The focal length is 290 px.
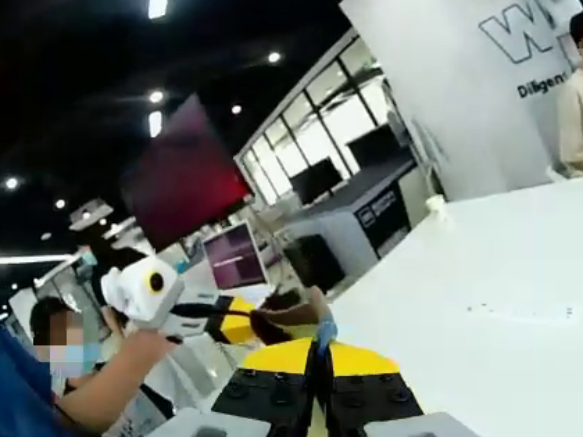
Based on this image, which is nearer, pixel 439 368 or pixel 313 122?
pixel 439 368

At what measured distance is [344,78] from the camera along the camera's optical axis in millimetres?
3849

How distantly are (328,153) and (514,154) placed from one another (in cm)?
322.1

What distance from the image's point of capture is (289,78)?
14.185ft

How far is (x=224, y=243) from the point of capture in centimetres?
108.5

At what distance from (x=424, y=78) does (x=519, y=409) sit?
273.3 cm

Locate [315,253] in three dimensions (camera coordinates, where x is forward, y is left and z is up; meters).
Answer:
(2.958, -0.246, -0.353)

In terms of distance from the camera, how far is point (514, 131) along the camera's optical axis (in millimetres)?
1930

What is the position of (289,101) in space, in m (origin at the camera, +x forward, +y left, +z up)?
(4.971, 0.051, 2.085)

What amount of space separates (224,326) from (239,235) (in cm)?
71.0

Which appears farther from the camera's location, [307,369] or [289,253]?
[289,253]

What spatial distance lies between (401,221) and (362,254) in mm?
488

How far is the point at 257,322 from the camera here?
0.268 metres

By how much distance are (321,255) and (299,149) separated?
296.9 cm

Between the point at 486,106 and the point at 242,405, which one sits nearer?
the point at 242,405

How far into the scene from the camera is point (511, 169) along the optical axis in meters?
2.087

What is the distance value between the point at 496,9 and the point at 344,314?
2.584 m

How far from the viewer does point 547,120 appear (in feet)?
3.345

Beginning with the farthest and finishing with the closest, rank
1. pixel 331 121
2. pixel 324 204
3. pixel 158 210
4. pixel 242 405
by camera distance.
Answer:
pixel 331 121 > pixel 324 204 > pixel 158 210 > pixel 242 405

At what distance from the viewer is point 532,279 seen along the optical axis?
46.3 cm

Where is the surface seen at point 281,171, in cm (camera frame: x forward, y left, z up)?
(606.5, 21.8, 98.0)

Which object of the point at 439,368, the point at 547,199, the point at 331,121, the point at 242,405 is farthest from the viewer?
the point at 331,121

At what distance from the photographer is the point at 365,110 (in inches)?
152.16
